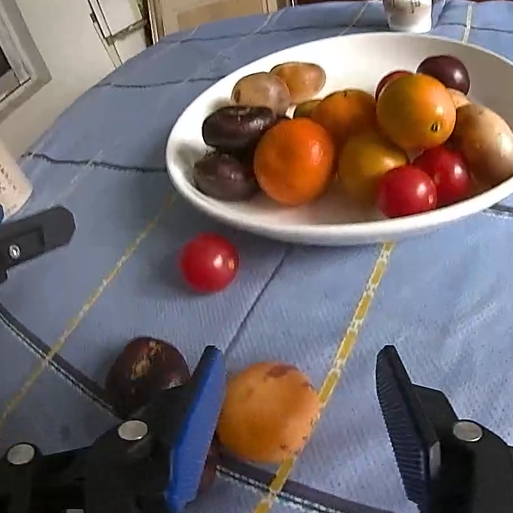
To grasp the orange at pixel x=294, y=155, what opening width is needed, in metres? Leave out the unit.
0.042
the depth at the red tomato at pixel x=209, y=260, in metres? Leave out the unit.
0.188
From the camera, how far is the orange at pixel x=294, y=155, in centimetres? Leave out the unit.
19.3
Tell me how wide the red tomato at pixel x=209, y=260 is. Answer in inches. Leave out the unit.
1.2
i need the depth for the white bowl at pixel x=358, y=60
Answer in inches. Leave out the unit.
12.6
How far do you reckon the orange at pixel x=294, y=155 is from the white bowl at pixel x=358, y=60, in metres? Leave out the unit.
0.187
